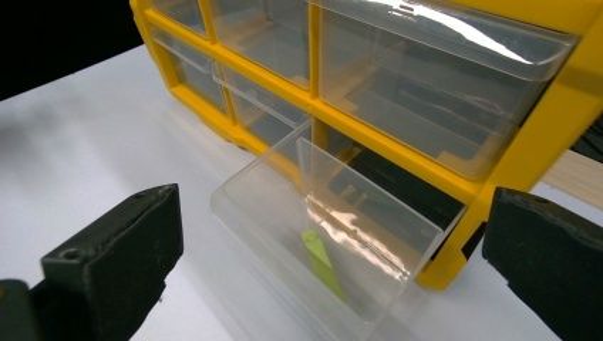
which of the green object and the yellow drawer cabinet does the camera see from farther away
the green object
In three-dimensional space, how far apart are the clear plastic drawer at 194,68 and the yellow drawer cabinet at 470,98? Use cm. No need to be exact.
29 cm
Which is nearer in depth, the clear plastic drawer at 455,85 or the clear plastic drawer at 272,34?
the clear plastic drawer at 455,85
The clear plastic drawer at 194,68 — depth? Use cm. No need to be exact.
34 cm
